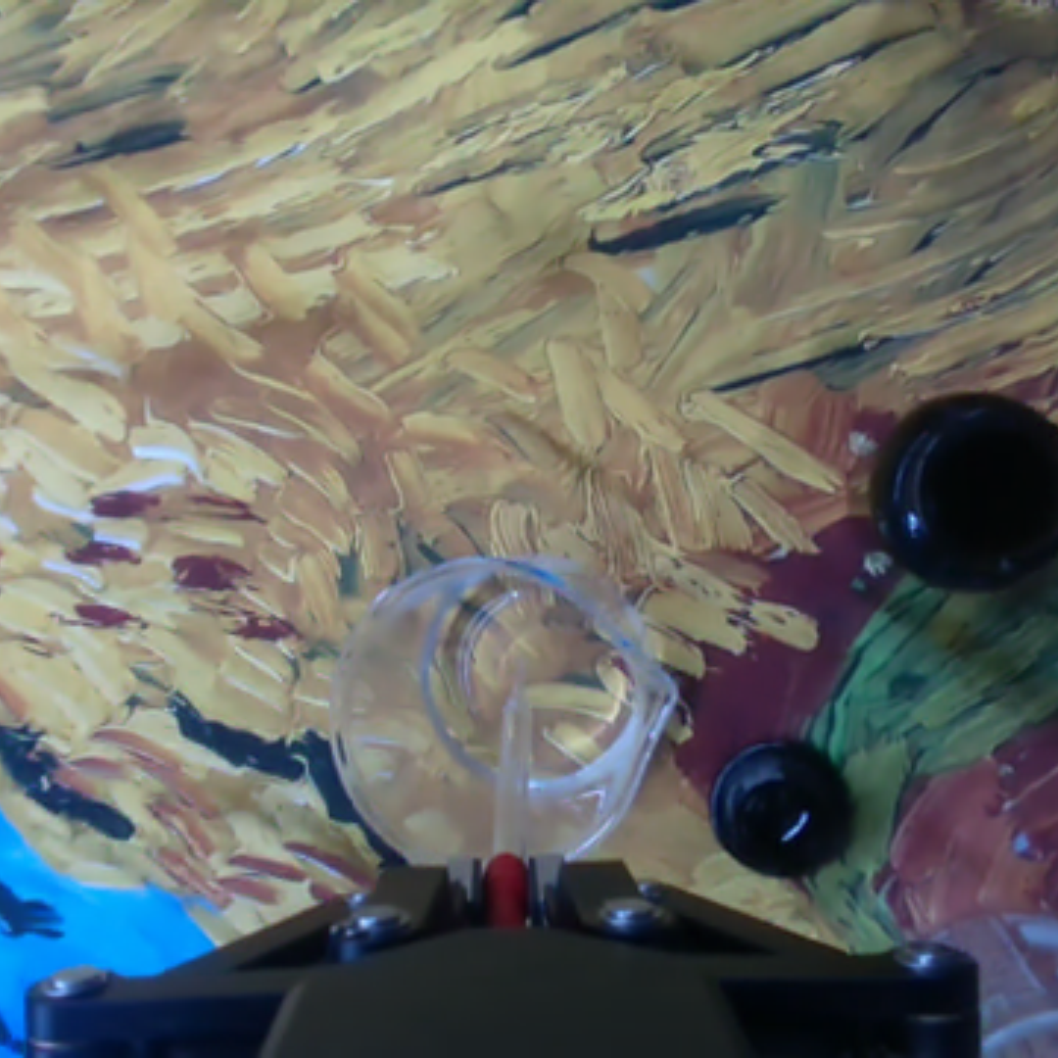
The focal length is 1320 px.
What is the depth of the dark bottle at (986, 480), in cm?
35.4
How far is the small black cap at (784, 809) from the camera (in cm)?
42.1
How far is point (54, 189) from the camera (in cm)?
47.4
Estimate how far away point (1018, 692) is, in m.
0.428
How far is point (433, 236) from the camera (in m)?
0.453
